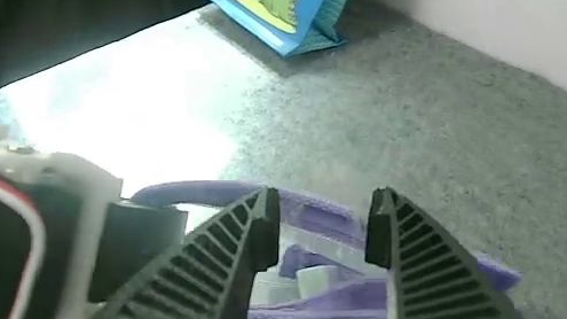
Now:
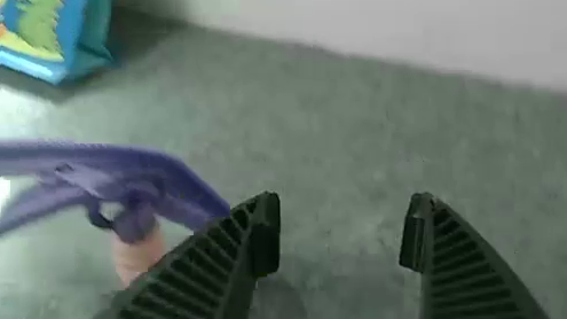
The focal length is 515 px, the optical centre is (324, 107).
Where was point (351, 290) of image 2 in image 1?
out of view
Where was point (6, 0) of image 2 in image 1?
out of view
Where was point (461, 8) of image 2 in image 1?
out of view
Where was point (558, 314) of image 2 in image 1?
out of view
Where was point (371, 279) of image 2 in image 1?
out of view
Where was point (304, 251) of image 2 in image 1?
out of view
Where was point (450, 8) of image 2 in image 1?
out of view
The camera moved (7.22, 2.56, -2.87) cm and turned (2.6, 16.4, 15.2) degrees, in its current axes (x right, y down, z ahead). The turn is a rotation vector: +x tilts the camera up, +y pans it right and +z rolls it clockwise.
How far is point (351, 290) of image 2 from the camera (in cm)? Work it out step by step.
Match in image 1: out of view, so can't triangulate
Estimated depth ≈ 32.2 cm
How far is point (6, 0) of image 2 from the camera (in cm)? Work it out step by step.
Match in image 1: out of view, so can't triangulate
Estimated depth ≈ 55.9 cm
